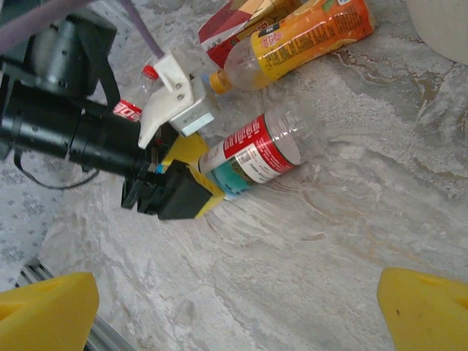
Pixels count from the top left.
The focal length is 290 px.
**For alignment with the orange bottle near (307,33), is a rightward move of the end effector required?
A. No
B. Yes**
B. Yes

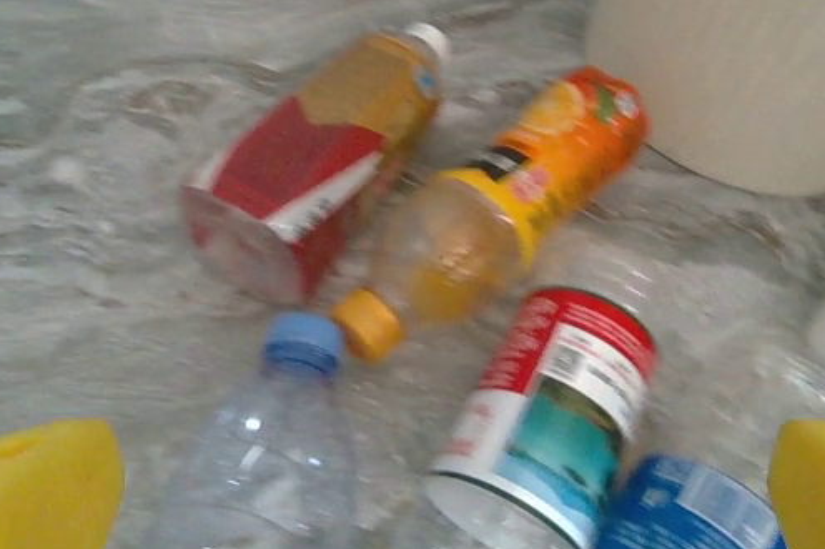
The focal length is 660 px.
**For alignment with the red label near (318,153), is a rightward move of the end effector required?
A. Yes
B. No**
B. No

